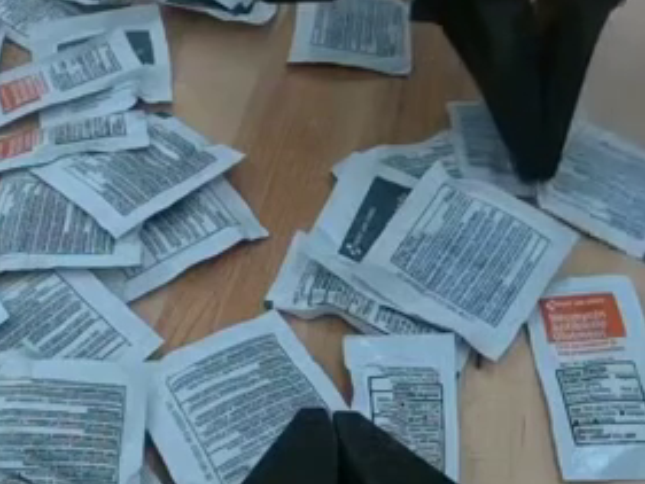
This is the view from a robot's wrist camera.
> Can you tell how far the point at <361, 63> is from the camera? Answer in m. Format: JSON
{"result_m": 0.298}
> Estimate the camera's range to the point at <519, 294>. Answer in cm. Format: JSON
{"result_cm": 22.1}
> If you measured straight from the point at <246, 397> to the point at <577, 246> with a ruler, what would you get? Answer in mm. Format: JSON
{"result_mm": 119}
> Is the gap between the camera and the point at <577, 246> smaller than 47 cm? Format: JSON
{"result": true}
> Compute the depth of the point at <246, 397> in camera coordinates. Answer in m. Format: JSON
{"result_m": 0.196}
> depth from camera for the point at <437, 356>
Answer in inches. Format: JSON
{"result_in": 8.2}
